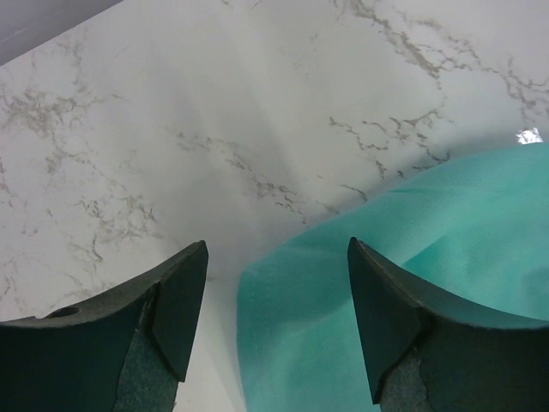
[request] i need the depth for the surface at (x=261, y=386)
Give it in inches. A rough figure will do.
[reply] 7 inches
[request] i need the depth for the surface at (x=334, y=96)
Give it in inches. A rough figure will do.
[reply] 6 inches
[request] i need the depth for the surface at (x=27, y=21)
Give it in inches. A rough figure will do.
[reply] 6 inches
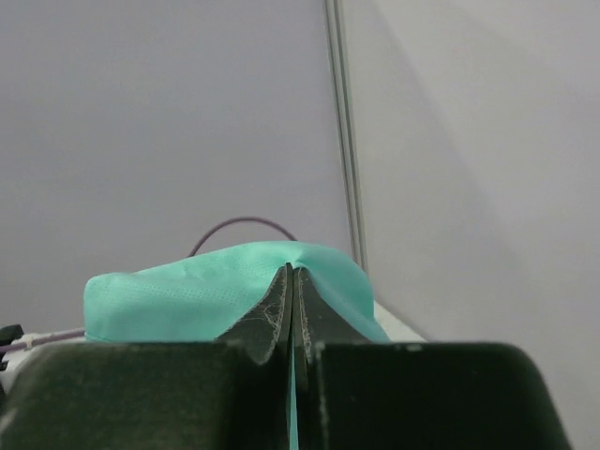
[request] i need the depth for the surface at (x=578, y=31)
Give it in inches. A rough figure will do.
[reply] 17 inches
[request] i need the depth for the surface at (x=484, y=336)
Give it in inches. A rough figure will do.
[reply] 29 inches
[request] i need the depth for the surface at (x=281, y=28)
Give it in inches. A rough figure will do.
[reply] 30 inches
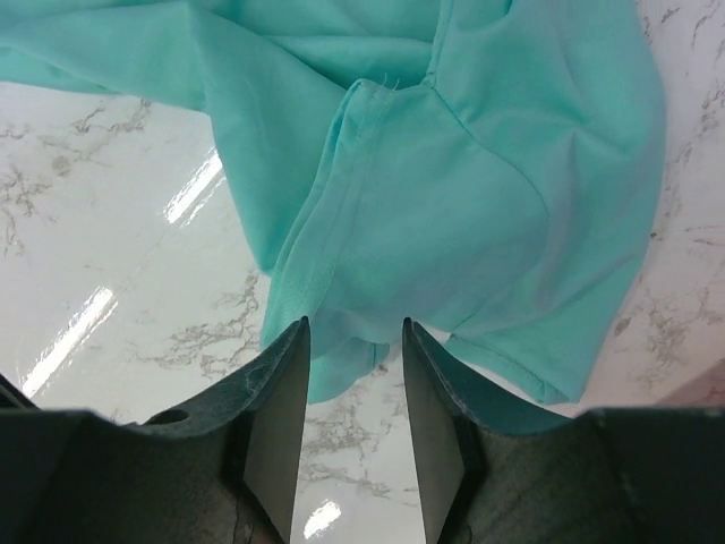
[request] i need the depth for the surface at (x=326, y=181)
Give it in inches. A rough figure will do.
[reply] 9 inches
[request] i need the depth for the surface at (x=342, y=265)
Give it in inches. A rough figure will do.
[reply] 7 inches
[request] i need the depth for the surface at (x=444, y=355)
Give it in inches. A rough figure will do.
[reply] 4 inches
